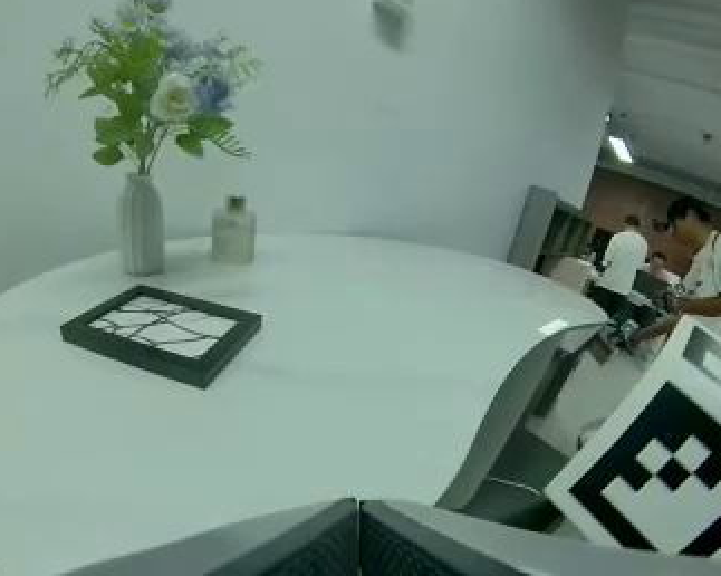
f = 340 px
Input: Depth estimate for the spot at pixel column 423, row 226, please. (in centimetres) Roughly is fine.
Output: 103
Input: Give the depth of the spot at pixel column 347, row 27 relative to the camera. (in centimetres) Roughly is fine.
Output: 63
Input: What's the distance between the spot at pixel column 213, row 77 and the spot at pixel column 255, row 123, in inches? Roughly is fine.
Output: 15
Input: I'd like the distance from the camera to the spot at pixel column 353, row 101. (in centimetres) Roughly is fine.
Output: 72
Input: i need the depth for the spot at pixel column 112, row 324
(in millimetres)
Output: 259
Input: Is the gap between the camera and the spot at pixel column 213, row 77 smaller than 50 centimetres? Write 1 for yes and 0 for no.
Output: 1
